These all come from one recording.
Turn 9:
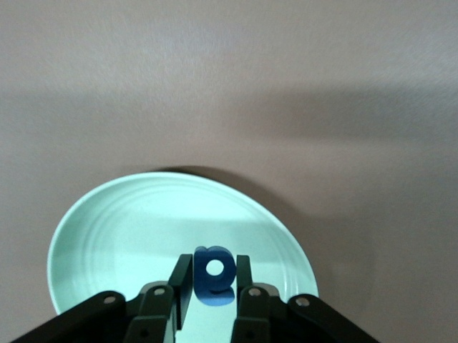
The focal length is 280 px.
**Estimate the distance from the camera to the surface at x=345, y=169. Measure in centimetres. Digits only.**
18.2

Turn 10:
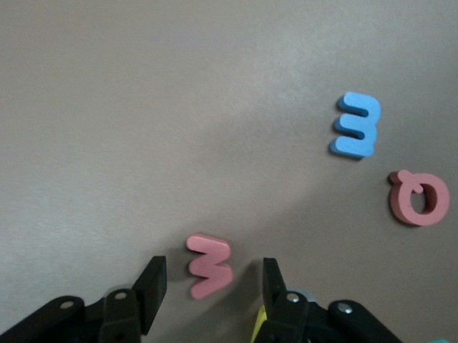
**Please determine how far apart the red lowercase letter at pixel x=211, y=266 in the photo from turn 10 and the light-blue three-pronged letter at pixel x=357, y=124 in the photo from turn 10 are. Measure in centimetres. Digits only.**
12.0

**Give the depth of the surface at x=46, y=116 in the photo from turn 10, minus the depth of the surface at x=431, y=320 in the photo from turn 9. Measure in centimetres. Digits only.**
-4.7

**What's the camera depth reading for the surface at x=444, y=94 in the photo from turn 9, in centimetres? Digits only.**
16.3

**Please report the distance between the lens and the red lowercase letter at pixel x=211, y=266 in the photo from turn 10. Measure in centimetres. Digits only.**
15.9

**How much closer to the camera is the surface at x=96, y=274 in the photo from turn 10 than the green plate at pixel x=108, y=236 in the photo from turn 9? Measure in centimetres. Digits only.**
5.5

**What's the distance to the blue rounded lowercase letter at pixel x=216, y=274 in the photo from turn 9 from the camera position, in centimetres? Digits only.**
15.9

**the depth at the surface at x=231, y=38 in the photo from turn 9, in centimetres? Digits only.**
16.8

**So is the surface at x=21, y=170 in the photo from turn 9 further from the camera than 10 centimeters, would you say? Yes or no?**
Yes

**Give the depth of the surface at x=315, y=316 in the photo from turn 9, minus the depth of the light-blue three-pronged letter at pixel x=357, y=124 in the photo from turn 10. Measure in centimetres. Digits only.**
-6.3

